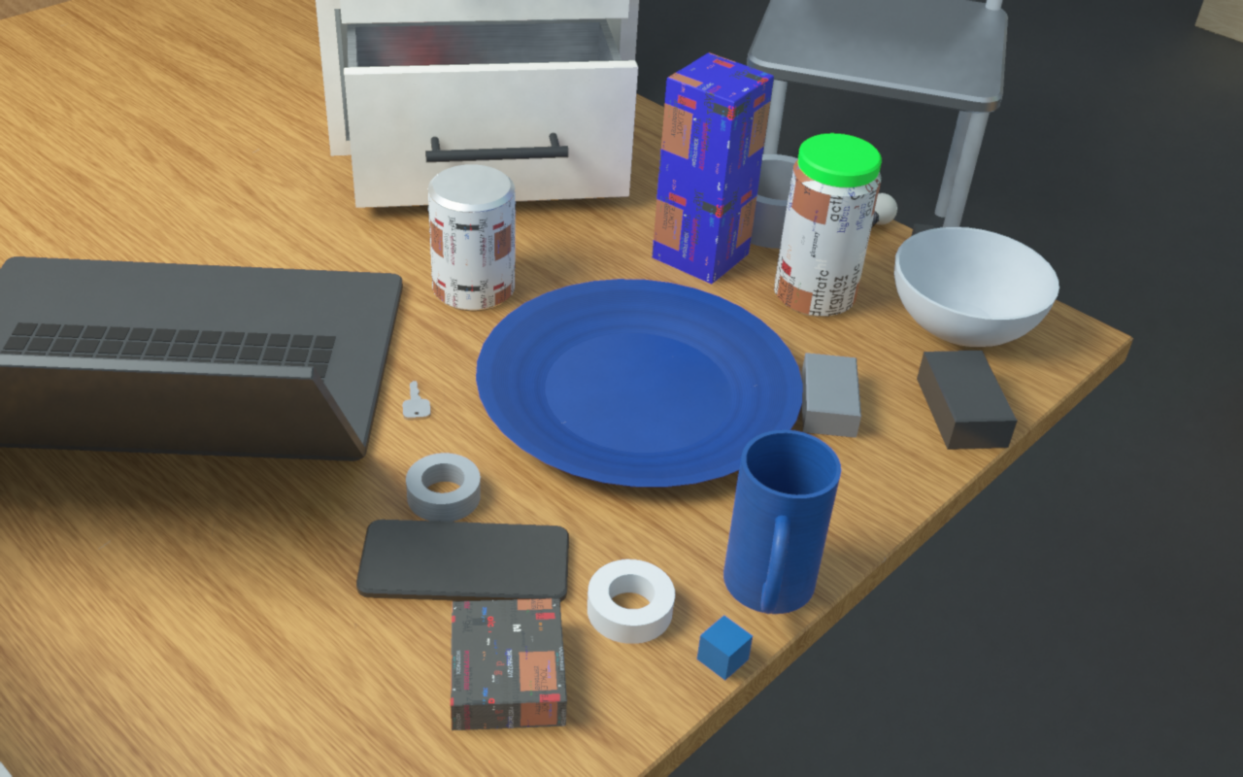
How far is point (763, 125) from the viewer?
3.779 ft

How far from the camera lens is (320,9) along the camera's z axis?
4.078 ft

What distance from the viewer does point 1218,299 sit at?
257.2cm

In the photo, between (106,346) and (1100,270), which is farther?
(1100,270)

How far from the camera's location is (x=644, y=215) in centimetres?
128.9

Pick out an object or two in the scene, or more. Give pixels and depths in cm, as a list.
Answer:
- can [472,236]: 109.6 cm
- block [966,400]: 104.2 cm

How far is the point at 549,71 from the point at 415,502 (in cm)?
44.7

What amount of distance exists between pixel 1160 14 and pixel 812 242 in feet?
9.929

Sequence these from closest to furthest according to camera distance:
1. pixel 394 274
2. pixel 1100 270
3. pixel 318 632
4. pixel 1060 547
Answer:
pixel 318 632, pixel 394 274, pixel 1060 547, pixel 1100 270

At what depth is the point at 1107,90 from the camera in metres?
3.264

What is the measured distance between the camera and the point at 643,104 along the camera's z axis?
4.821 ft

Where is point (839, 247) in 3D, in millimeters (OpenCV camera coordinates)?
(188, -122, 1119)

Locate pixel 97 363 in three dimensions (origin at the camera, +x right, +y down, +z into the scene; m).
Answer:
(-0.314, -0.015, 0.777)

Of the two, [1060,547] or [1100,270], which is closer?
[1060,547]

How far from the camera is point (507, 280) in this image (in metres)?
1.147

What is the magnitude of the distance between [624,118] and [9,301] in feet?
1.862

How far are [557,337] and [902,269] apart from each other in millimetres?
322

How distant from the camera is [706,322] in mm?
1136
